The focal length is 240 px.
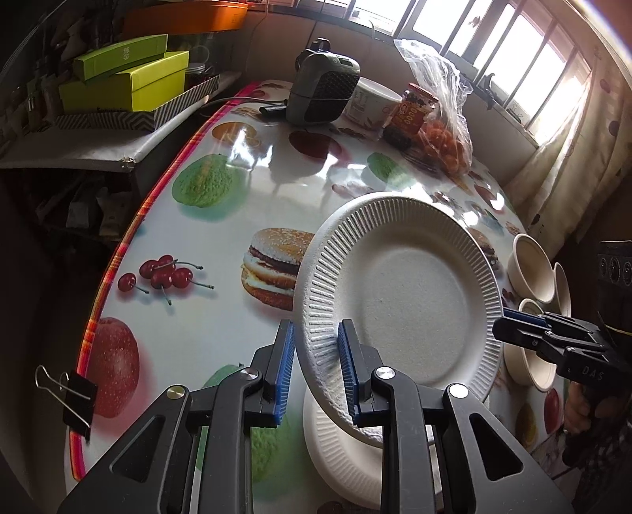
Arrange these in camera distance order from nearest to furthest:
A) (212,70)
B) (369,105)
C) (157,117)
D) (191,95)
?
(157,117) → (191,95) → (369,105) → (212,70)

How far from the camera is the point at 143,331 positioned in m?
0.144

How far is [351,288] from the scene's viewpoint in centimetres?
14.1

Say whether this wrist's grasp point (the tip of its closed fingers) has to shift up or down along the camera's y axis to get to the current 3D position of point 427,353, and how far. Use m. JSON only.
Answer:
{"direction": "down", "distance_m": 0.023}

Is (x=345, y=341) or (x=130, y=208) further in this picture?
(x=130, y=208)

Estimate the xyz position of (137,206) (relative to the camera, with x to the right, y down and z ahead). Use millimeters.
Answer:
(-309, -103, 333)

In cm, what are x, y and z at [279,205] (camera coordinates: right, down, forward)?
(-3.6, -6.3, 24.5)

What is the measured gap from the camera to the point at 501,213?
44.4 centimetres

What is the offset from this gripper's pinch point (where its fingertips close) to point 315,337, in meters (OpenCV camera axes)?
(0.001, 0.000, -0.017)

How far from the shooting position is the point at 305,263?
5.06 inches

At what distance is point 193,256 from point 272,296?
7.6 centimetres

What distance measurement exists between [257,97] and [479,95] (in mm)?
639

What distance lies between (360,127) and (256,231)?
1.144 feet

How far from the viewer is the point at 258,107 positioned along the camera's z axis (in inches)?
14.04

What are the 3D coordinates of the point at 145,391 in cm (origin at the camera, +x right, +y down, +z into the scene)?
(-11.9, 8.8, 12.3)

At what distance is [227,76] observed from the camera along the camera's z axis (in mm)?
448

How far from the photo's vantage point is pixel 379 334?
0.137 metres

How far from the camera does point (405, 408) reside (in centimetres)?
6.0

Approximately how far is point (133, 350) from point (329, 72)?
1.279 feet

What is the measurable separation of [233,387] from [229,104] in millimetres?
448

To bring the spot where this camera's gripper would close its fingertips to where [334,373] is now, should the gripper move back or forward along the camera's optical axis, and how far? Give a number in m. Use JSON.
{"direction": "back", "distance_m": 0.019}

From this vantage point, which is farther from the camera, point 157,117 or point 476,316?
point 157,117

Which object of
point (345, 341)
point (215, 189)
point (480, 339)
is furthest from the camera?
point (215, 189)

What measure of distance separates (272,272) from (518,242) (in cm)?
39.9

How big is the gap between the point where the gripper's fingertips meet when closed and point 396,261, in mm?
73

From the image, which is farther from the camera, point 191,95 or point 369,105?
point 369,105

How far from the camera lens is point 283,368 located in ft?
0.275
